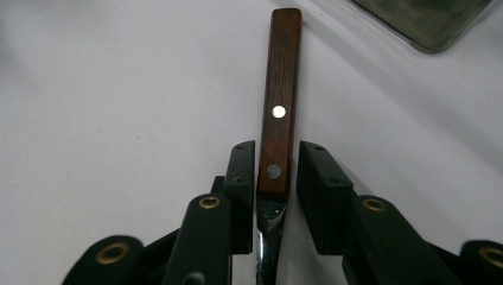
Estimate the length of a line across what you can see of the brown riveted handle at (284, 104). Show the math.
Real span ≈ 1.3 cm
Opposite edges: (265, 103), (295, 105)
Apparent span = √((295 - 265)² + (105 - 103)²) = 30 px
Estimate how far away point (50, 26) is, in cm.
16.2
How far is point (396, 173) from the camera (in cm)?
10.8
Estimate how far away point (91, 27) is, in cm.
15.7
